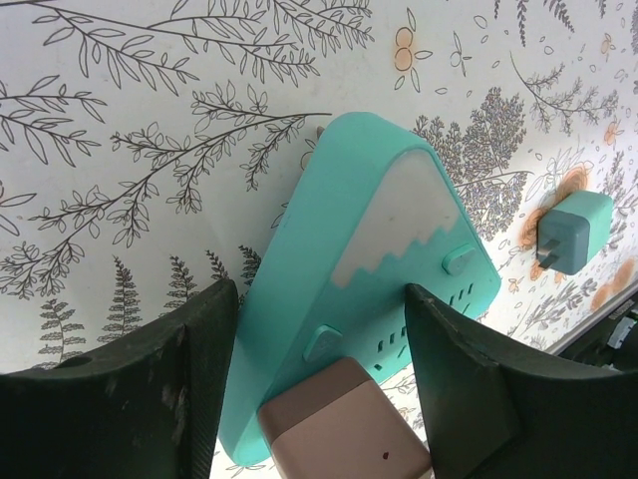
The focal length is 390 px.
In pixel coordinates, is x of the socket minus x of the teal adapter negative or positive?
Negative.
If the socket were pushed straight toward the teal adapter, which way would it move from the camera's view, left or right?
Right.
